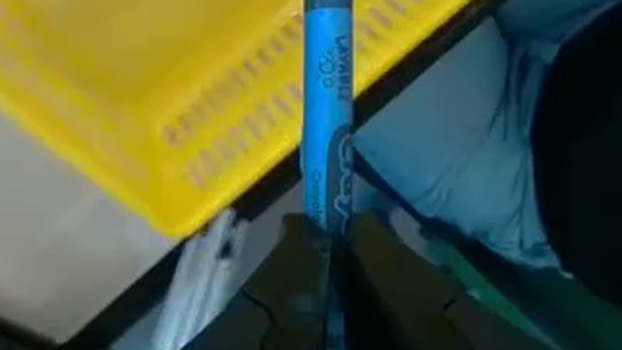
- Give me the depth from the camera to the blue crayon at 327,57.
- Estimated at 9.6 centimetres.
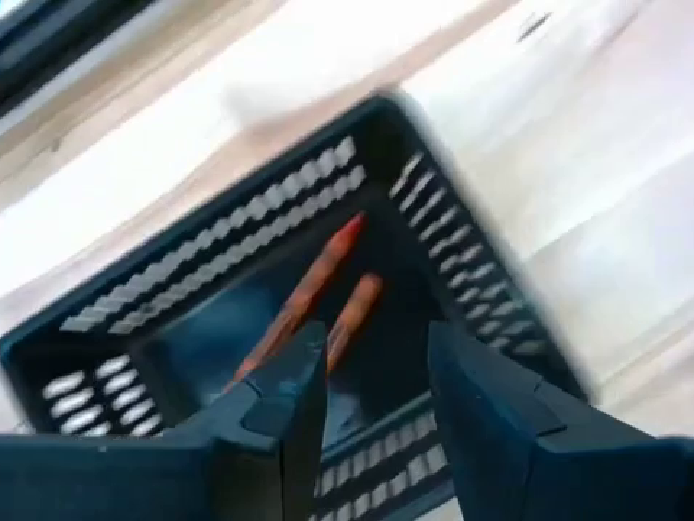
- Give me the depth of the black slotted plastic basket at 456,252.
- Estimated at 16.1 centimetres.
